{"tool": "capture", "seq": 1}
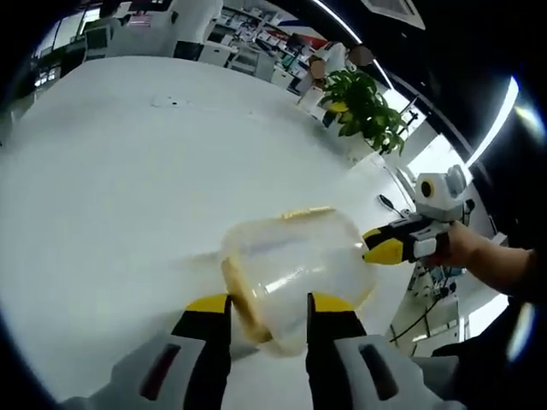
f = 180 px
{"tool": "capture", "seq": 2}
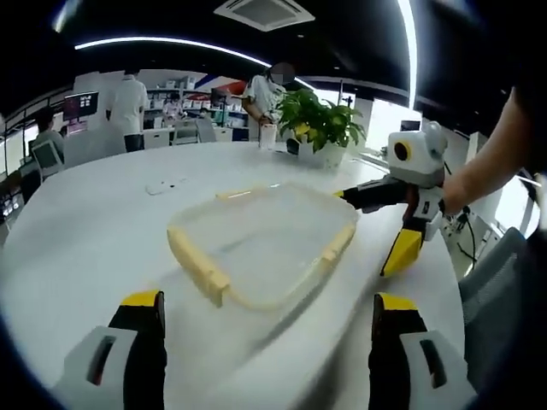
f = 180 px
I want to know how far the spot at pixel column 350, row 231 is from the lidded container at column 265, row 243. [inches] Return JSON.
{"estimate_in": 4.7}
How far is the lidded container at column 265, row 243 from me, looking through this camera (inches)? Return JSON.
{"estimate_in": 9.1}
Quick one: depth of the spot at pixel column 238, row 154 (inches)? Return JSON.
{"estimate_in": 28.5}
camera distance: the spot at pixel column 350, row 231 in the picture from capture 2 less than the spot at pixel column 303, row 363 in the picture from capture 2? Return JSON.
{"estimate": false}
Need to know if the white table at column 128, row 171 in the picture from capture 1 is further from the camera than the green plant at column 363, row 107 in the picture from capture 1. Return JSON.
{"estimate": false}
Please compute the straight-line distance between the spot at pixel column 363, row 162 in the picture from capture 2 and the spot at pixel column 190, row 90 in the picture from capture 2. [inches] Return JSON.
{"estimate_in": 203.2}
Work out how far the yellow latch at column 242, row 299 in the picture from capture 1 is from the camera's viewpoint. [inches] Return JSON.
{"estimate_in": 4.1}
